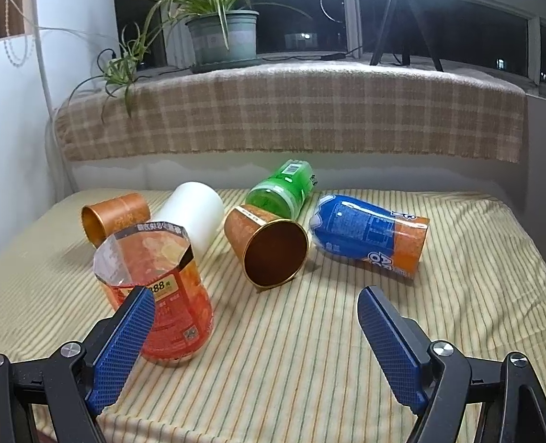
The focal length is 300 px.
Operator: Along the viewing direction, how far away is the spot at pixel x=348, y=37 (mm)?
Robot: About 936 millimeters from the camera.
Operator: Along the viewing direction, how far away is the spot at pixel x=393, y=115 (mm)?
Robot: About 391 millimeters from the camera.
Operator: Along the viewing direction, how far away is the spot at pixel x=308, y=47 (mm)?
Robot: About 1017 millimeters from the camera.
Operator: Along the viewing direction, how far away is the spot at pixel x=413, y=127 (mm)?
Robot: About 394 millimeters from the camera.
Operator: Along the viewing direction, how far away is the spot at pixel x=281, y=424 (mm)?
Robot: About 171 millimeters from the camera.
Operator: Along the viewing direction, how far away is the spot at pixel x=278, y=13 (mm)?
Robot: About 951 millimeters from the camera.
